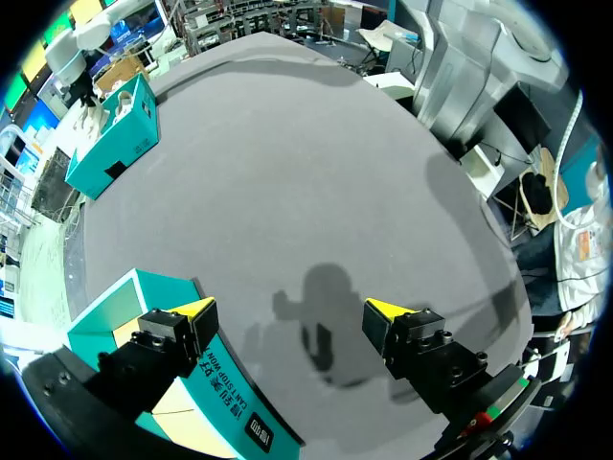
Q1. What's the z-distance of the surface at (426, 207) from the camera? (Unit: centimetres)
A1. 33.0 centimetres

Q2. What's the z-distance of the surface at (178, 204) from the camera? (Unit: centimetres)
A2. 35.4 centimetres

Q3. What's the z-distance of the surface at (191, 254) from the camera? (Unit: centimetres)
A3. 32.1 centimetres

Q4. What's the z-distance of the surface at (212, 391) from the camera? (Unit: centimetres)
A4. 16.4 centimetres

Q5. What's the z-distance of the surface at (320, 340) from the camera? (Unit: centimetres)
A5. 27.3 centimetres

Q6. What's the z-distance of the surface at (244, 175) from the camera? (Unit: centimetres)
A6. 36.5 centimetres

